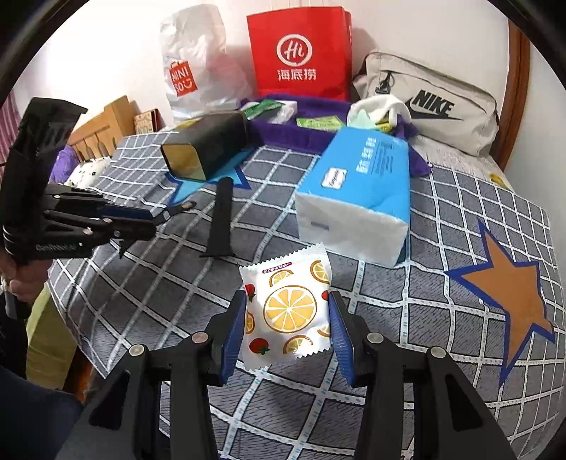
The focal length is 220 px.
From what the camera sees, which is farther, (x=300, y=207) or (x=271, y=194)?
(x=271, y=194)

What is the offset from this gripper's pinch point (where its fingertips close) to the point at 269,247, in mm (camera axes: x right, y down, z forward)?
(-17, -30, 63)

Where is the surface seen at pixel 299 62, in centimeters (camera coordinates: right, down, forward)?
(2.7, -40.6, 37.3)

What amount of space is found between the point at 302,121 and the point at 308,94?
184 millimetres

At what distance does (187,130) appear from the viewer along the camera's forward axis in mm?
268

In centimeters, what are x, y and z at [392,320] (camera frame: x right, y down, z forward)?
(7.5, 5.7, 13.6)

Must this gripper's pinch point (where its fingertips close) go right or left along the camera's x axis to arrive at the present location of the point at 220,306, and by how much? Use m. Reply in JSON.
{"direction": "left", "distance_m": 0.055}

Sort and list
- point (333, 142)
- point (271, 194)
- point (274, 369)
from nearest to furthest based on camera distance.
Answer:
point (274, 369) < point (333, 142) < point (271, 194)

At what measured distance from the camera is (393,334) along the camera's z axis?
0.12 meters

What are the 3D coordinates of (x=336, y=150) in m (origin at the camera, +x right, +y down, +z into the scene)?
(0.047, -0.087, 0.195)

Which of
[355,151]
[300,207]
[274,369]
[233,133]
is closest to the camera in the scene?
[274,369]

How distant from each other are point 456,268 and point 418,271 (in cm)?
4.7

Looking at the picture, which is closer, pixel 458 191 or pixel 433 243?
pixel 433 243

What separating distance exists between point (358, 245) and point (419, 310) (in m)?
0.07

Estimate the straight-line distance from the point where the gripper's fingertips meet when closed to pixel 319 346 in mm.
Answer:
37

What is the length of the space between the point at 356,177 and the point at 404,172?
0.05 meters

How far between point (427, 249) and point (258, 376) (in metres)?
0.18

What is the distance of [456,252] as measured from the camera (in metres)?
0.17

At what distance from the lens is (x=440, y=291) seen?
14.5 cm

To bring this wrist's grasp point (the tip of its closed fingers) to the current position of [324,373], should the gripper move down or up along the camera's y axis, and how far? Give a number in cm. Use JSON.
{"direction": "down", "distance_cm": 4.6}

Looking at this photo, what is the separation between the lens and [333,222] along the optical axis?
162mm

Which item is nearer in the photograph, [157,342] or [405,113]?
[157,342]

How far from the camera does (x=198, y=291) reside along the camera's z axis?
17.1cm

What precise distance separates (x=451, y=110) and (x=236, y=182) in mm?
447

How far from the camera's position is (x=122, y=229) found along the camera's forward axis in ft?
0.46

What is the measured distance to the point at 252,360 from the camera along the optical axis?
0.10 m

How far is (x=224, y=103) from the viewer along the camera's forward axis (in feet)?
1.49
